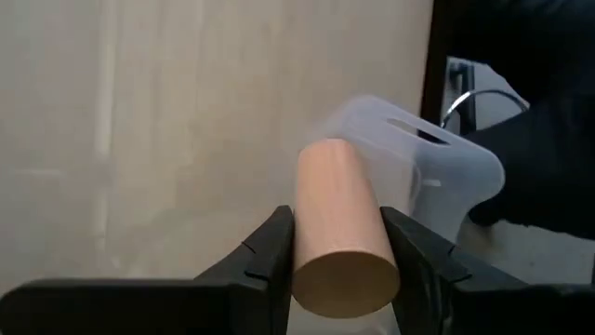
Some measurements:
**Compared to 0.06 meters, is the unpainted cylinder at pixel 346,284 wider?**
No.

**What length does the unpainted cylinder at pixel 346,284 have?**
It's about 0.060 meters long.

**what depth is the unpainted cylinder at pixel 346,284 at**
Maybe 0.079 meters.

